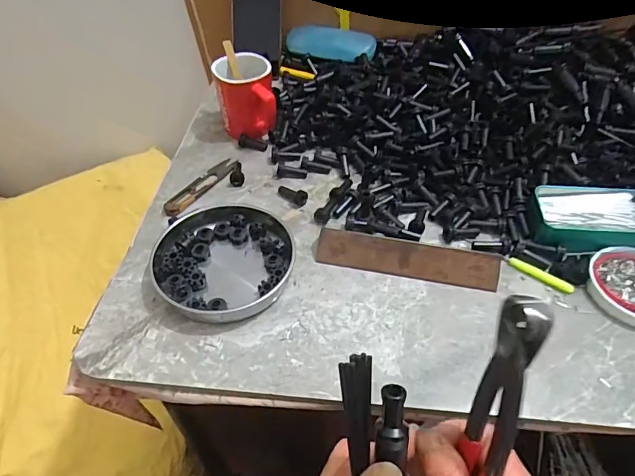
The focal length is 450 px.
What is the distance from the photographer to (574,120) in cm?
61.5

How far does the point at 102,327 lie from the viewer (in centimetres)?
42.4

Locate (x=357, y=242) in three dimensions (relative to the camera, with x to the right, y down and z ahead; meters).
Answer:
(0.042, 0.005, 0.464)

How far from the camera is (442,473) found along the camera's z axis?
0.251 meters

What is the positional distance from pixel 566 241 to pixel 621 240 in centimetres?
6.0

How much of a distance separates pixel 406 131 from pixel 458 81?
6.20 inches

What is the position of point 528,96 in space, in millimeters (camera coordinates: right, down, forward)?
(302, -203, 637)

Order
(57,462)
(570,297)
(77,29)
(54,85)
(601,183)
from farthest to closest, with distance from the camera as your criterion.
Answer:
(54,85) → (77,29) → (57,462) → (601,183) → (570,297)

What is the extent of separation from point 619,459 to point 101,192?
1.281m

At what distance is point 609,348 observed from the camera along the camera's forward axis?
1.326 ft

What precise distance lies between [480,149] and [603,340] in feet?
0.864

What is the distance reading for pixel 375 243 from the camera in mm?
461

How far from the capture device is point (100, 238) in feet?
3.001

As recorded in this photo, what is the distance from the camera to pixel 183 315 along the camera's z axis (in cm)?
42.7

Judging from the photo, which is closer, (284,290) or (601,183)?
(284,290)

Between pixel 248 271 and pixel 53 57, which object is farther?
pixel 53 57

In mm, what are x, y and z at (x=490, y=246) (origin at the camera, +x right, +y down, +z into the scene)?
(186, 9, 478)

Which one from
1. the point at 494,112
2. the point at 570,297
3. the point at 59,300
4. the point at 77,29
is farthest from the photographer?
the point at 77,29

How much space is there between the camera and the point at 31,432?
2.500 ft

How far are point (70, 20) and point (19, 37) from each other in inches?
4.97

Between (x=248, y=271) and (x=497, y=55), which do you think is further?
(x=497, y=55)

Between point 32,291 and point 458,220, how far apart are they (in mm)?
784

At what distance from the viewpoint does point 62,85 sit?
1.048m
